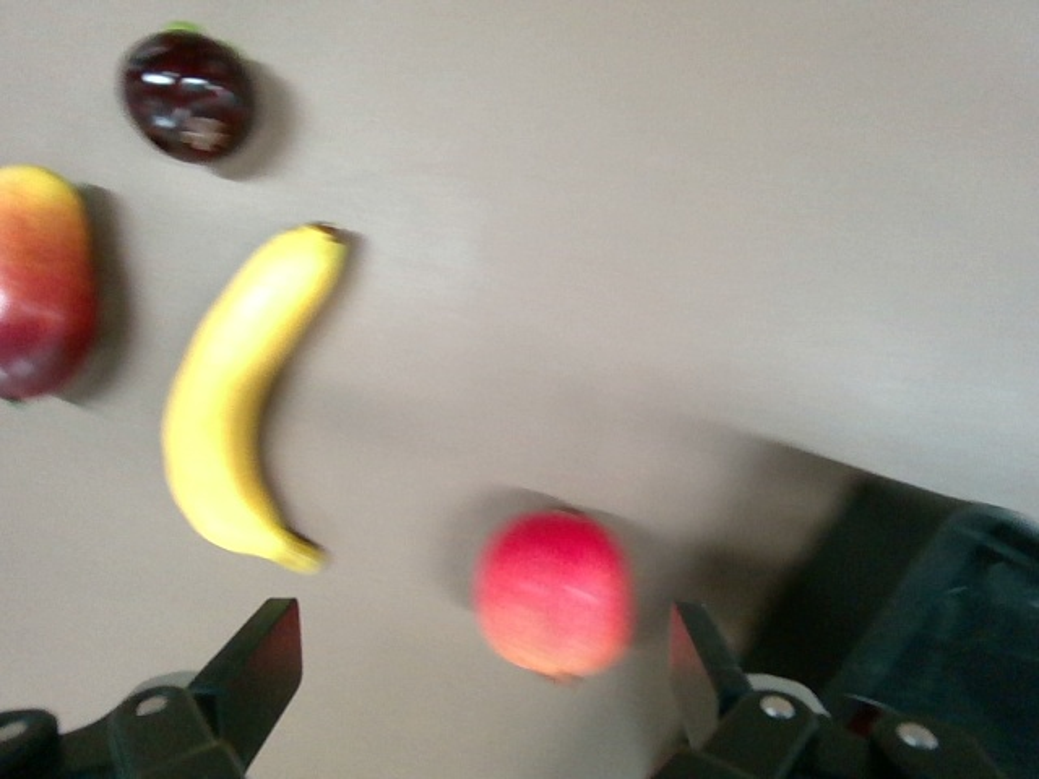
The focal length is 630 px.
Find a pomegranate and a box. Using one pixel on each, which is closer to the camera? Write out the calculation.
Pomegranate: at (552, 593), depth ≈ 28.3 cm
Box: at (957, 633), depth ≈ 33.9 cm
Depths: 28.3 < 33.9
Answer: pomegranate
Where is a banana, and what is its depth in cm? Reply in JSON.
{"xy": [242, 413], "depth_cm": 33.4}
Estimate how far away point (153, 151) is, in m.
0.34
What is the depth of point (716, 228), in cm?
32.5
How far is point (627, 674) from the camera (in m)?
0.36
